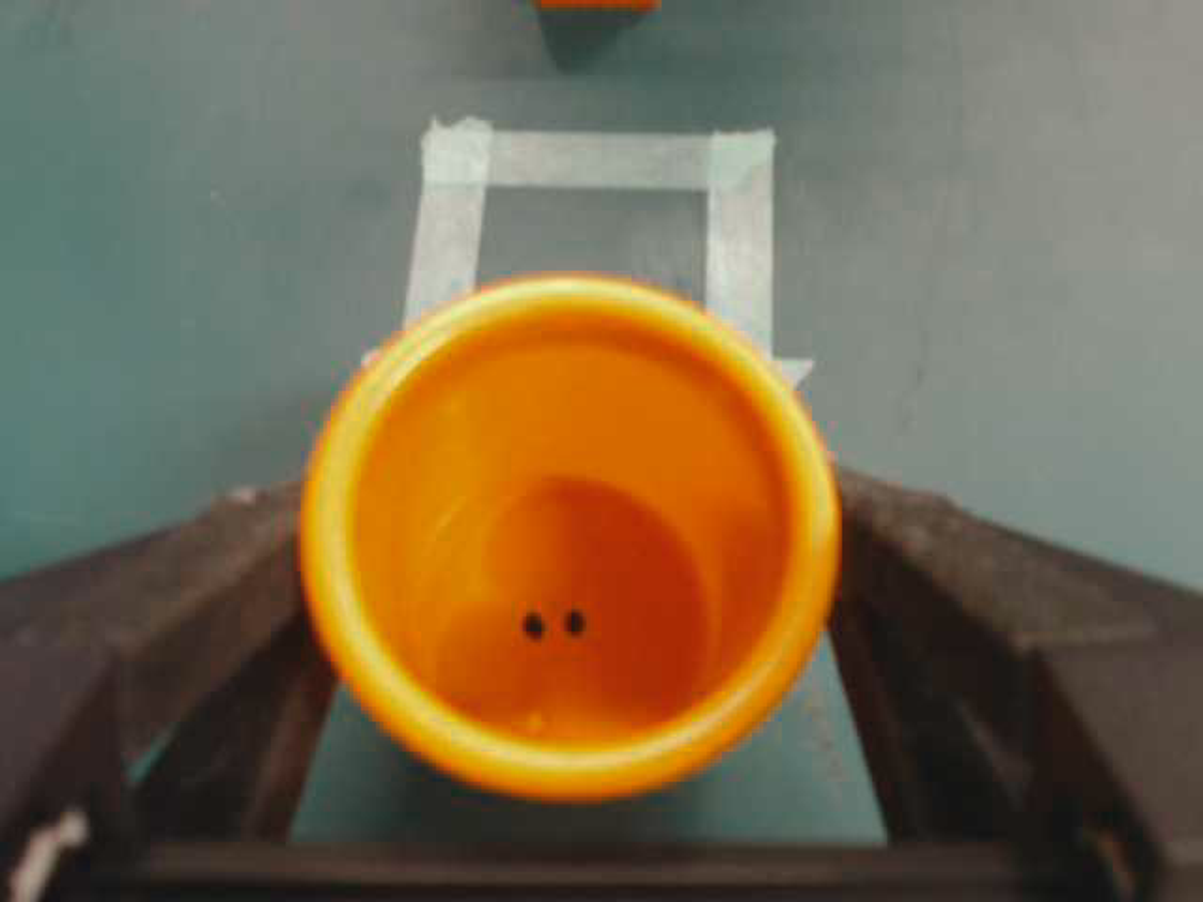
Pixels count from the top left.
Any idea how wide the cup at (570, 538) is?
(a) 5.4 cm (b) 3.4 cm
a
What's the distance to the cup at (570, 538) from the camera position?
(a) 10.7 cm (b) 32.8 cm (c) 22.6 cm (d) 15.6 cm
d
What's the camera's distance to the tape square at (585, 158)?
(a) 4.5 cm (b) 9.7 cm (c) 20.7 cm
c
